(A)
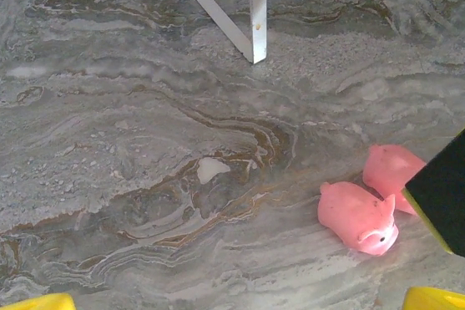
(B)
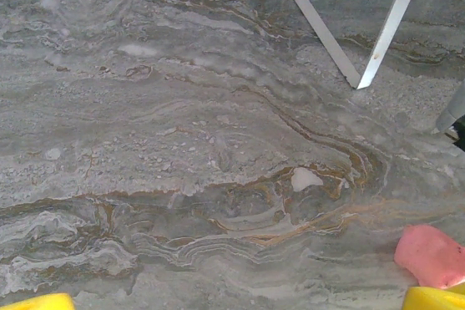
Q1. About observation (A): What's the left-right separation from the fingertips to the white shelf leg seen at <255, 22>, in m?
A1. 0.013 metres to the right

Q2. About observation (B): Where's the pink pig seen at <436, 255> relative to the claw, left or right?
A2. Right

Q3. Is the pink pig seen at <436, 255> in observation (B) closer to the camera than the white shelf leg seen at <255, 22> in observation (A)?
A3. Yes

